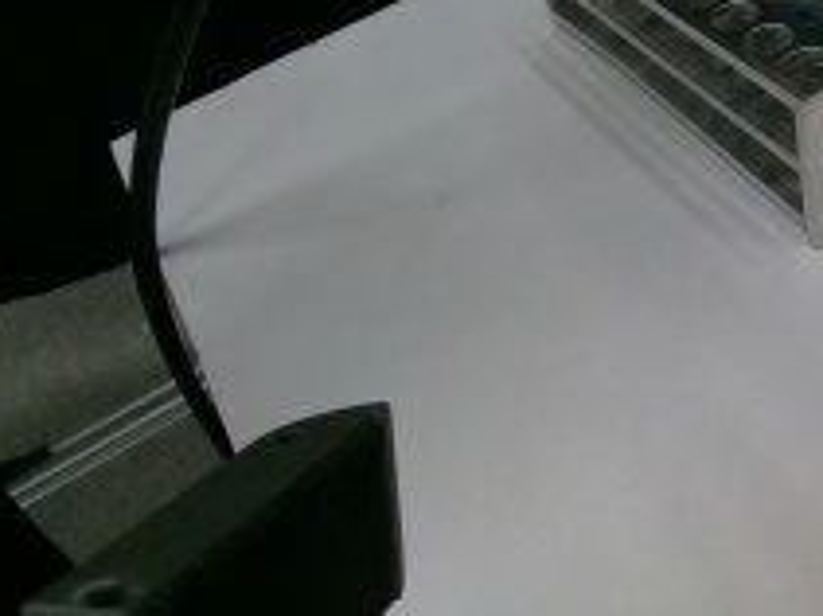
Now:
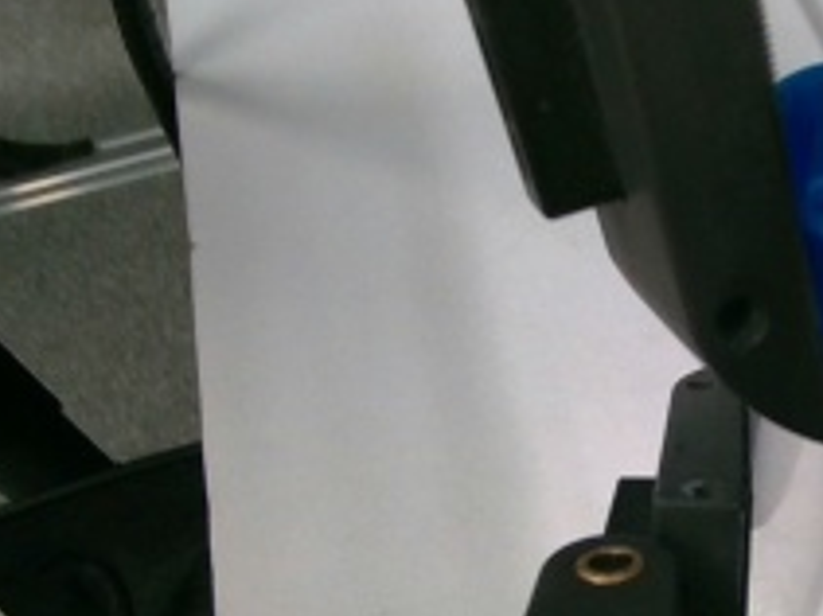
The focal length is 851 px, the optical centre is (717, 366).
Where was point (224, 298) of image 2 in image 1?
[228, 367]
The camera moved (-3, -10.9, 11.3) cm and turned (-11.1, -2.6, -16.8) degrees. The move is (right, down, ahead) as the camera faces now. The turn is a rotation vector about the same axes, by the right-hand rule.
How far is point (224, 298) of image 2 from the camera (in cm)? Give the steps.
Match in image 1: (228, 367)
Lens distortion: small
Without the rotation = (228, 367) rotated by (11.1, 2.6, 16.8) degrees = (307, 66)
Disparity in y = 66 - 298 = -232 px
Pixels from centre = 66 - 366 = -300 px
Depth = (focal length * move down - pixels from centre * move ahead) / disparity = (851 * (-10.9) - (-300) * 11.3) / (-232) = (-9275.9 - (-3390)) / (-232) = -5885.9 / (-232) = 25.4 cm
